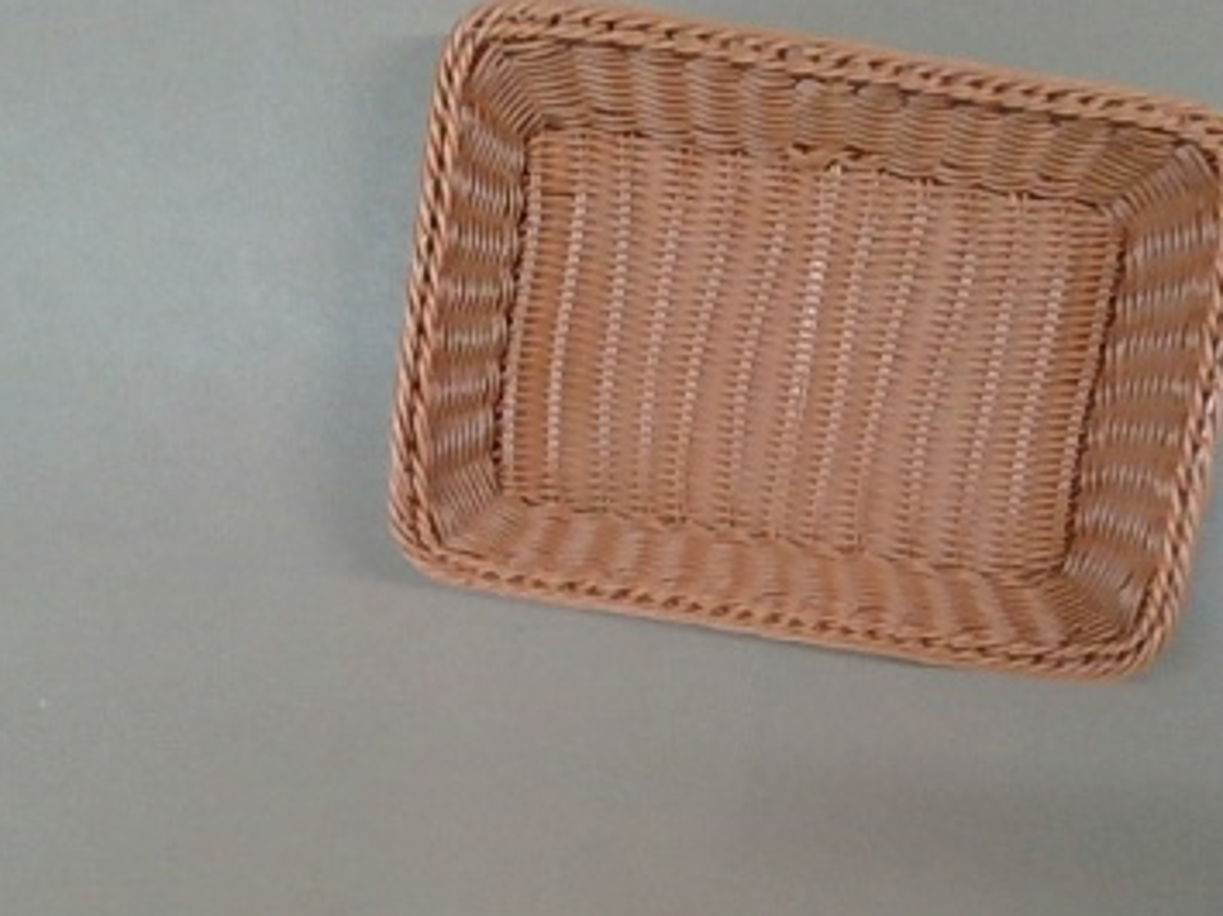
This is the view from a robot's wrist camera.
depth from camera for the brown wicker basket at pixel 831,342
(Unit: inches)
Its depth is about 24.3 inches.
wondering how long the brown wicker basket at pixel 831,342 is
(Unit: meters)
Best guess, 0.341 meters.
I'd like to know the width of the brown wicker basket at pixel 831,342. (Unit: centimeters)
Looks like 24.2 centimeters.
